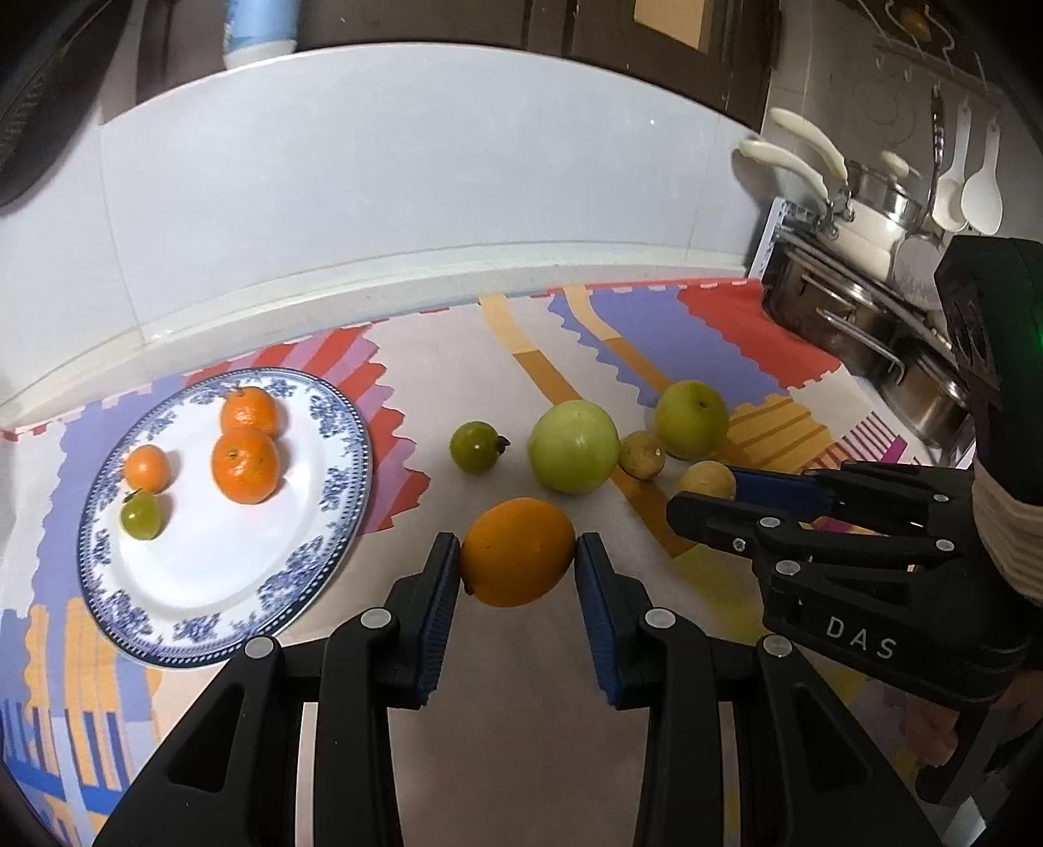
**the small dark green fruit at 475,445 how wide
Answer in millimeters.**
The small dark green fruit at 475,445: about 28 mm.

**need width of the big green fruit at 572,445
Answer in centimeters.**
4.9 cm, roughly.

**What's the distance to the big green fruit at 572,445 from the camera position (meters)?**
Looks like 0.197 m.

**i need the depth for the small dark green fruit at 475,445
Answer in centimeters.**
Looks like 20.9 cm.

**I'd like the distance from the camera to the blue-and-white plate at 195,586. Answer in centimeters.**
The depth is 14.3 cm.

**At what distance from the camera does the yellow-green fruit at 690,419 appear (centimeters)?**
Close to 21.9 cm.

